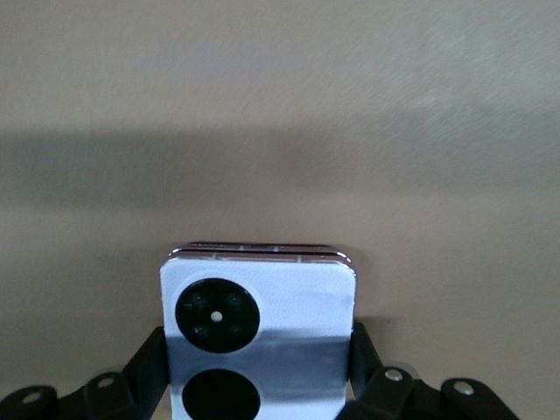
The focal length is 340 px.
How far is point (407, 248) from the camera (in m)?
0.134
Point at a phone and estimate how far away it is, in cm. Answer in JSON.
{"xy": [259, 314], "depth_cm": 12.4}
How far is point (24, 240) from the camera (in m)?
0.140
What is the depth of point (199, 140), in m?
0.126
